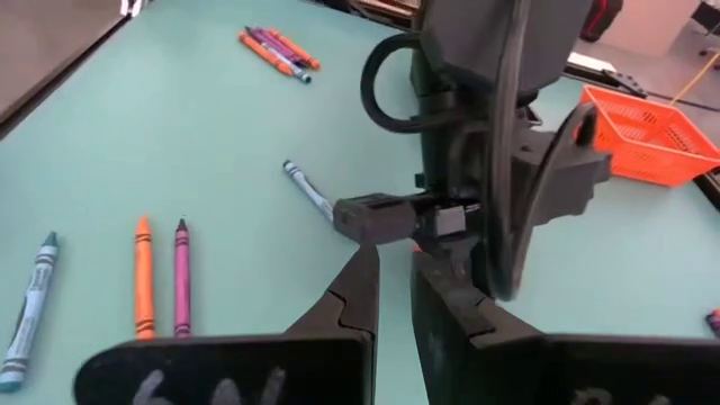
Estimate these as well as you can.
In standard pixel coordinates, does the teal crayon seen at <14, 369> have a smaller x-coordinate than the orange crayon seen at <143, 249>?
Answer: yes
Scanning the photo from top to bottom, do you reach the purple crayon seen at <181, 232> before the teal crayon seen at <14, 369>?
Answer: yes
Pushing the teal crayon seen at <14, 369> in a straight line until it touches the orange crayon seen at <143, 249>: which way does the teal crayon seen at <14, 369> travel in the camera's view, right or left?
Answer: right
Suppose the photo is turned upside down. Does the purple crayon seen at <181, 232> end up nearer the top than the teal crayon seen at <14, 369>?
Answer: no
